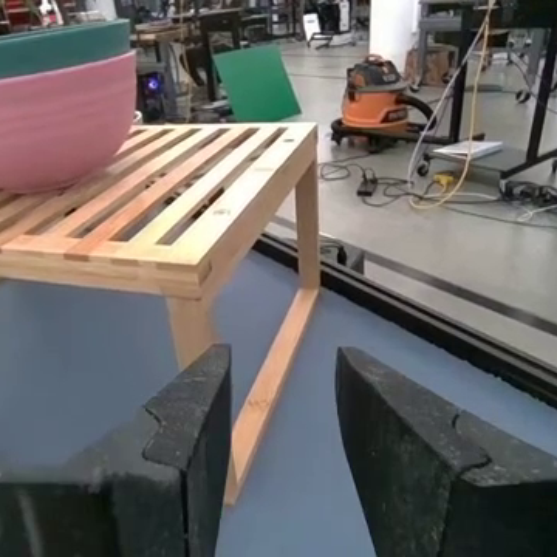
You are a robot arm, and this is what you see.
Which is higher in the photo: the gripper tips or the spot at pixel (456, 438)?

the gripper tips

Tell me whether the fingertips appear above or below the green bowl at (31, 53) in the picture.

below

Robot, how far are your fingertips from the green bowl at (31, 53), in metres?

0.244 metres

